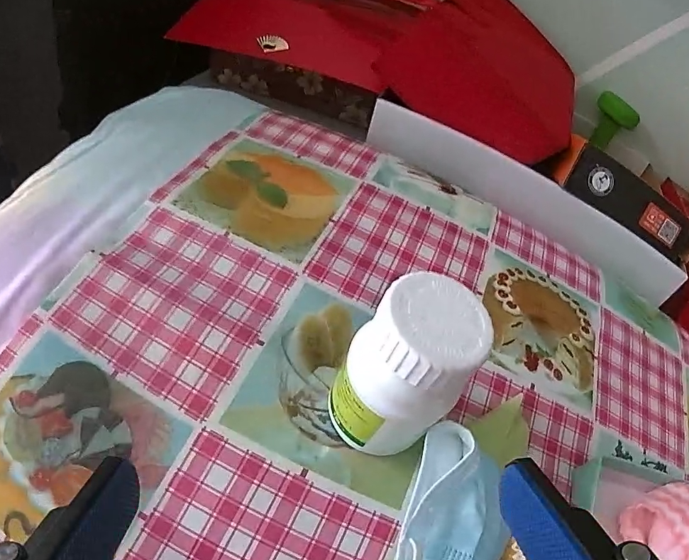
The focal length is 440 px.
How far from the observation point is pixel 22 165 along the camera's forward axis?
636mm

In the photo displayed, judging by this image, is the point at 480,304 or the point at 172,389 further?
the point at 172,389

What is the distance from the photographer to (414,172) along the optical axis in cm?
39.9

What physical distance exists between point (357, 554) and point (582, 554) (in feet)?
0.530

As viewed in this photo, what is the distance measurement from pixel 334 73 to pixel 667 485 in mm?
496

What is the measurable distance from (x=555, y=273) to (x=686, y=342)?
19.1 cm

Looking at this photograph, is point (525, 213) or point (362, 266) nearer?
point (362, 266)

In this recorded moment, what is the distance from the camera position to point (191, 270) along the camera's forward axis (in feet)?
0.918

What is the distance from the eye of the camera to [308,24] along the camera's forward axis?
47.9 centimetres

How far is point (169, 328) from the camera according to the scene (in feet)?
0.811

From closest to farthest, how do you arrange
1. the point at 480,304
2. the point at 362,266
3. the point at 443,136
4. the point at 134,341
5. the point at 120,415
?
the point at 480,304, the point at 120,415, the point at 134,341, the point at 362,266, the point at 443,136

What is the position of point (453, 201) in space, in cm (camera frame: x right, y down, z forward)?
(9.9, -7.3, 38.6)

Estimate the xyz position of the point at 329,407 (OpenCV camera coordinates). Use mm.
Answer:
(-8, 70, 231)

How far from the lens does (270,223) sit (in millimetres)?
319

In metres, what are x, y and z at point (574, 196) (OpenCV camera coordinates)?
(0.238, -0.092, 0.403)

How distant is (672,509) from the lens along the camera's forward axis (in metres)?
0.194

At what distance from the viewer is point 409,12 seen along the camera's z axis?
0.525 meters

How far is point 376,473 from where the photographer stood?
0.223m

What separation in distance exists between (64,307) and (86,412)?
73 mm

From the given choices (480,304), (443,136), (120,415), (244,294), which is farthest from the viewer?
(443,136)

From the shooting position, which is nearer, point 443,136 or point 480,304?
point 480,304

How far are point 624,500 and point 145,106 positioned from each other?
546 millimetres

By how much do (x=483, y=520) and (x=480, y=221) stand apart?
263mm
